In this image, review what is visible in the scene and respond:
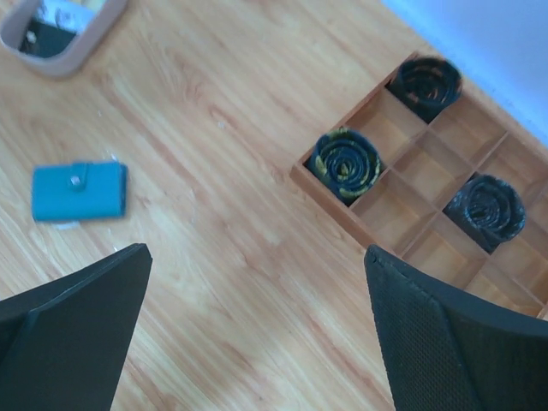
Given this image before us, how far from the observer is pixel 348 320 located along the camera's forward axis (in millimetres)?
469

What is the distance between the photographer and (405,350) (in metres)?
0.105

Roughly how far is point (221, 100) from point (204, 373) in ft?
1.198

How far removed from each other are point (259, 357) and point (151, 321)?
138 mm

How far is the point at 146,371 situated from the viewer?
43.0 centimetres

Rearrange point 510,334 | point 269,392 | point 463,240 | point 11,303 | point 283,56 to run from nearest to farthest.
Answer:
point 510,334 < point 11,303 < point 269,392 < point 463,240 < point 283,56

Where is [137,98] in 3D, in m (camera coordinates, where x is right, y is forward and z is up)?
(-0.195, 0.520, 0.152)

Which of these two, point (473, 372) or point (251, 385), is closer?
point (473, 372)

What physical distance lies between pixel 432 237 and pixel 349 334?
0.172 m

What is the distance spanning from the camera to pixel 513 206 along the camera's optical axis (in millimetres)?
463

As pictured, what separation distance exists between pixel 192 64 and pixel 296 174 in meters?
0.234

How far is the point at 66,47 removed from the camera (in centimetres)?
50.7

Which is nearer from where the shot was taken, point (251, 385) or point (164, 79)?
point (251, 385)

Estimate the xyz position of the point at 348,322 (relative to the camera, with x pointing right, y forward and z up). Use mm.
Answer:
(94, 468, -148)

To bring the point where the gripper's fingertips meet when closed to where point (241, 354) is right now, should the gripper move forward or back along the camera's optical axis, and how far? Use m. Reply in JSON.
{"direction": "forward", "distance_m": 0.297}

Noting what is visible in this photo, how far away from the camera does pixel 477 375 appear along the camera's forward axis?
69 mm

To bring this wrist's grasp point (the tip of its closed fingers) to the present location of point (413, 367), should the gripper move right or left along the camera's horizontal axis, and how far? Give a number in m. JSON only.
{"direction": "right", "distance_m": 0.046}

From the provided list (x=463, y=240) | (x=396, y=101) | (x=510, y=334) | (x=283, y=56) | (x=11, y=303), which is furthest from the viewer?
(x=283, y=56)

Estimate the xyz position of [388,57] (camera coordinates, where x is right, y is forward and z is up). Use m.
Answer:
(0.181, 0.582, 0.234)

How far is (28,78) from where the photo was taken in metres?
0.512

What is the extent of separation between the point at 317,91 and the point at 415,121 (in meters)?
0.149

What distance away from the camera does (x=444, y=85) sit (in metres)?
0.503

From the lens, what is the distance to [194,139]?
0.513 m

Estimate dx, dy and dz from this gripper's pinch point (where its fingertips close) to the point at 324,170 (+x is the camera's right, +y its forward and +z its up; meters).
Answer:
(0.068, 0.291, 0.060)

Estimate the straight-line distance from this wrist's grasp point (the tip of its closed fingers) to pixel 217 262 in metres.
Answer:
0.333

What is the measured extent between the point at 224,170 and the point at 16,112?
0.979 feet

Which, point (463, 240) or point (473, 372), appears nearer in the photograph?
point (473, 372)
